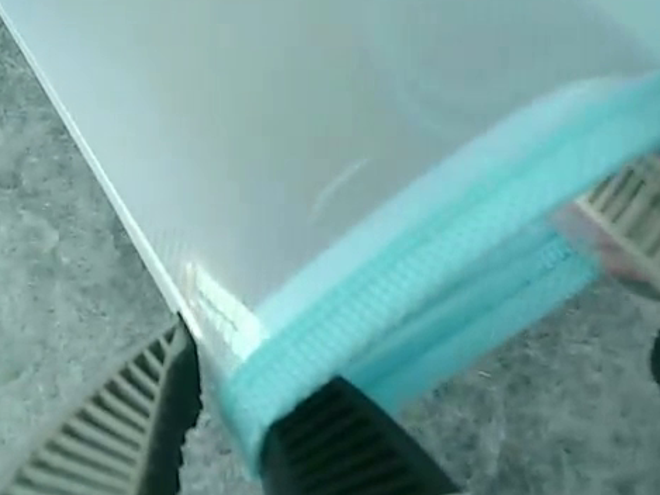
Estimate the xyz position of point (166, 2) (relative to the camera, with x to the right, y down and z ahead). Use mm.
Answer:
(-43, -64, 165)

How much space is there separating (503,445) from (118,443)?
0.12 metres

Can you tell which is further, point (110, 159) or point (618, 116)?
point (110, 159)

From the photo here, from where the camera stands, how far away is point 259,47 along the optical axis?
6.38 inches

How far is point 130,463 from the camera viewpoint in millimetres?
85

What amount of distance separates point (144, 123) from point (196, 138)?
14 mm

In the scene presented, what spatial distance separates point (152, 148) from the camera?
14.9cm

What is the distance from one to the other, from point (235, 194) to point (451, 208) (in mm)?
65

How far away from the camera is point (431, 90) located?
6.32 inches

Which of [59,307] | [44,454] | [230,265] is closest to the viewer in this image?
[44,454]

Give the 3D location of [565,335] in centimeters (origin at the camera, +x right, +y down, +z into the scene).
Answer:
(6.3, 2.4, 17.7)

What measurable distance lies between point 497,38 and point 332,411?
0.11 meters

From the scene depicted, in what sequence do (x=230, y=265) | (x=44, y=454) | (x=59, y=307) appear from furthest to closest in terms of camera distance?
(x=59, y=307), (x=230, y=265), (x=44, y=454)

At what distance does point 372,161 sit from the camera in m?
0.15

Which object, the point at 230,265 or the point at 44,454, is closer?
the point at 44,454

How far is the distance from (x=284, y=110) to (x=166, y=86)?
0.03 metres

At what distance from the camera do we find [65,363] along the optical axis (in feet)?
0.57

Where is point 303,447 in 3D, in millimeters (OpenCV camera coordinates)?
(-4, 28, 89)

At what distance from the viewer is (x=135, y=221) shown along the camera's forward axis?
0.14m

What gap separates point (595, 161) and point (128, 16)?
0.12 metres

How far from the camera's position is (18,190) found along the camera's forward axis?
17.8 cm

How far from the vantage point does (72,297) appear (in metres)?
0.18

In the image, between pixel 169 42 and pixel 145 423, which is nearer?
pixel 145 423
